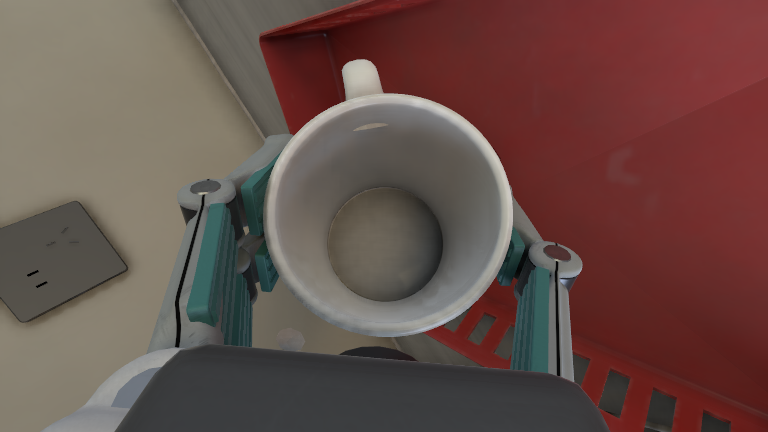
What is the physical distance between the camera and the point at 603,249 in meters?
0.201

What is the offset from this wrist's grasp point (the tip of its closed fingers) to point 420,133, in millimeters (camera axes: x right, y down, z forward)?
(13, -28, -9)

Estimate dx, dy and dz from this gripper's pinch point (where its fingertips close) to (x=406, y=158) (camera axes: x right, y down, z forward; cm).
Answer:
(0.9, -2.3, 1.7)

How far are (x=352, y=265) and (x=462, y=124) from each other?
0.107m

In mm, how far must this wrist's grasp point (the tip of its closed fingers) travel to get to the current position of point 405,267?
62

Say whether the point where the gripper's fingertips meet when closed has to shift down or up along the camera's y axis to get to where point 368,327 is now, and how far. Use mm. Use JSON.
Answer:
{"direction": "down", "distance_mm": 37}

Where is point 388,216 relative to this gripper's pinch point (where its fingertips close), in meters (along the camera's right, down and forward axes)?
(0.001, 0.005, 0.057)

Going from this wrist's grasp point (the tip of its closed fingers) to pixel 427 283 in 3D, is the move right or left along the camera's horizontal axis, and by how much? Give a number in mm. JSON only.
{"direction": "right", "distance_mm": 23}

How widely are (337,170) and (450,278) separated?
0.070m

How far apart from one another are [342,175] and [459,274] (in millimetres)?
73

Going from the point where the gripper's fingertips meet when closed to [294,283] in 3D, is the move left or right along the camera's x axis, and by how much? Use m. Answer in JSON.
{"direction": "left", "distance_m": 0.029}

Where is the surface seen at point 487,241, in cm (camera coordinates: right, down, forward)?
(3.5, 0.9, 10.8)

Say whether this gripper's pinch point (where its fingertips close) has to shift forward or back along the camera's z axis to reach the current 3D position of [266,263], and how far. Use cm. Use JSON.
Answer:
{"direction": "back", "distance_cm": 2.3}

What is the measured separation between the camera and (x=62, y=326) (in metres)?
0.301

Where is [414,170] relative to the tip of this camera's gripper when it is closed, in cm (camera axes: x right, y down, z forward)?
(1.4, -1.8, 2.7)

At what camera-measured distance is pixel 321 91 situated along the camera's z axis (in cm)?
27.8

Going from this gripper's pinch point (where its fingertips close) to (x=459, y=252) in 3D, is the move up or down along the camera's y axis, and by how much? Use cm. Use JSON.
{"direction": "down", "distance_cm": 2.1}

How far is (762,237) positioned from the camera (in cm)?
14.8

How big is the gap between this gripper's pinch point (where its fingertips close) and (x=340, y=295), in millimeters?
43

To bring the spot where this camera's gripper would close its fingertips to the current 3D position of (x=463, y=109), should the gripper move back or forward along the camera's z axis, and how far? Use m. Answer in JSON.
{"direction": "forward", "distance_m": 0.085}
